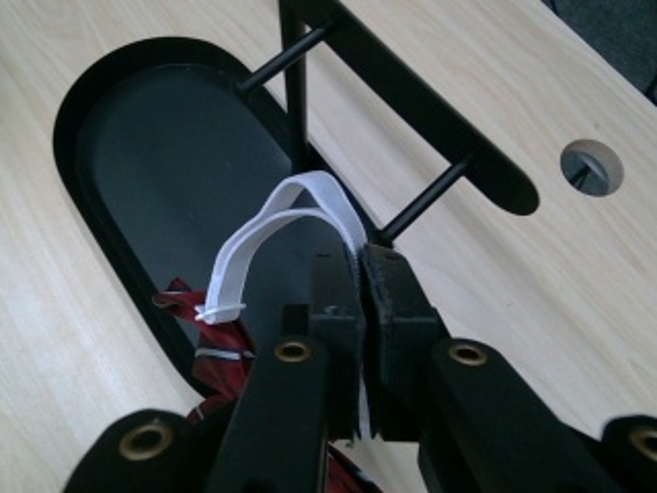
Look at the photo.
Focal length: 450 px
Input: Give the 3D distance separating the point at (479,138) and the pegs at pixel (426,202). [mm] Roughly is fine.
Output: about 25 millimetres
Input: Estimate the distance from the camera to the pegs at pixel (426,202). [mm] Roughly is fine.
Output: about 133 millimetres
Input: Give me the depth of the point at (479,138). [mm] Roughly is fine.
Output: about 134 millimetres
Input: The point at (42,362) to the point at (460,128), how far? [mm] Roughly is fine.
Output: about 296 millimetres
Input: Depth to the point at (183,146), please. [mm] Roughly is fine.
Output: about 335 millimetres
